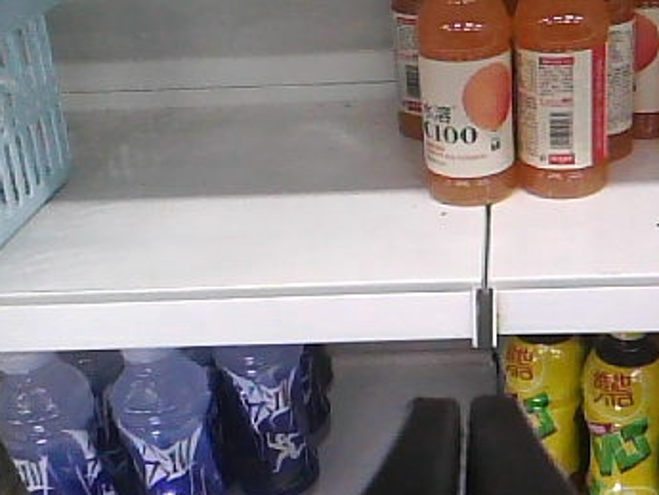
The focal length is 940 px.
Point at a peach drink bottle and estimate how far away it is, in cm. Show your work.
Location: (562, 21)
Opposite edges: (516, 44), (606, 44)
Size in the image = 606 - 516 = 90 px
Actual size ≈ 5.8 cm
Depth = focal length * actual size / size in the image = 940 * 5.8 / 90 = 60.6 cm
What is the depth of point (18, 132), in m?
0.64
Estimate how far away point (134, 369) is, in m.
0.69
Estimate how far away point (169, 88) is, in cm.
87.2
